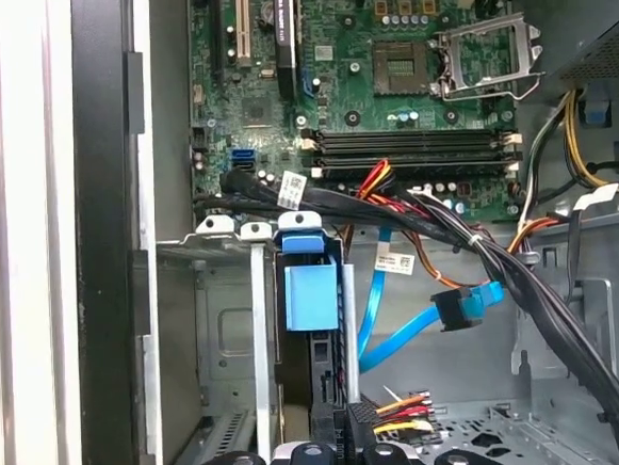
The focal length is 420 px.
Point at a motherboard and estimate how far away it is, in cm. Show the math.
Location: (402, 95)
Edges: (191, 110), (514, 110)
Size in the image = 514 - 191 = 323 px
Actual size ~ 24.4 cm
Distance = focal length * actual size / size in the image = 420 * 24.4 / 323 = 31.7 cm
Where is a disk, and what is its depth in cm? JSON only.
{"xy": [311, 290], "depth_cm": 17.2}
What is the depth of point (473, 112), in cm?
32.1
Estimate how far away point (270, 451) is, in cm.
17.1
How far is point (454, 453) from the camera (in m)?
0.11
